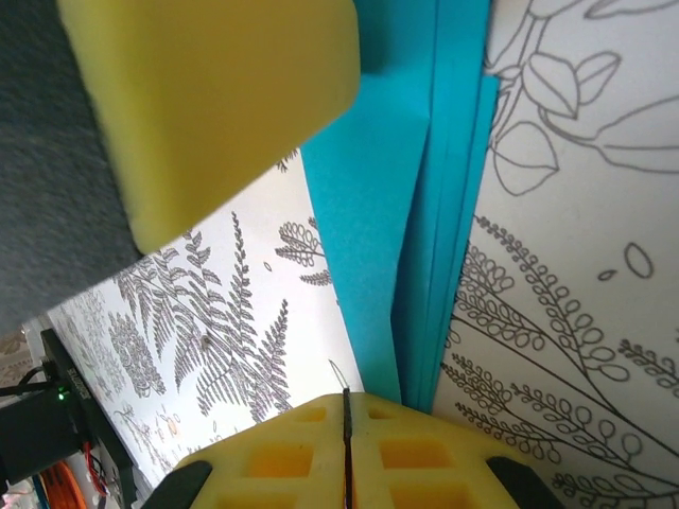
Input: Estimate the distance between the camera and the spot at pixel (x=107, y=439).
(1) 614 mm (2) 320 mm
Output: (2) 320 mm
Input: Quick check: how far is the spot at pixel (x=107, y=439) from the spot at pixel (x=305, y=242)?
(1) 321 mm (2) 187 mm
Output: (1) 321 mm
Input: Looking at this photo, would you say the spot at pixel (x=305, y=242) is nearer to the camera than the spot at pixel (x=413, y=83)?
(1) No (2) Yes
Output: (1) No
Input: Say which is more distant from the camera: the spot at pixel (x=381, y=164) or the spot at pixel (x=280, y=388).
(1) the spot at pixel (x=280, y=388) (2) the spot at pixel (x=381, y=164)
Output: (1) the spot at pixel (x=280, y=388)
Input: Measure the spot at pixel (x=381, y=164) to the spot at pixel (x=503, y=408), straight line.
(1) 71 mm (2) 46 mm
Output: (2) 46 mm
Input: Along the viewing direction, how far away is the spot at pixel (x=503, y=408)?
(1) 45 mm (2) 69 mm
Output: (2) 69 mm
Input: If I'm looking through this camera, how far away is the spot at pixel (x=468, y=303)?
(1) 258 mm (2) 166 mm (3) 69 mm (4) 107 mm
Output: (3) 69 mm
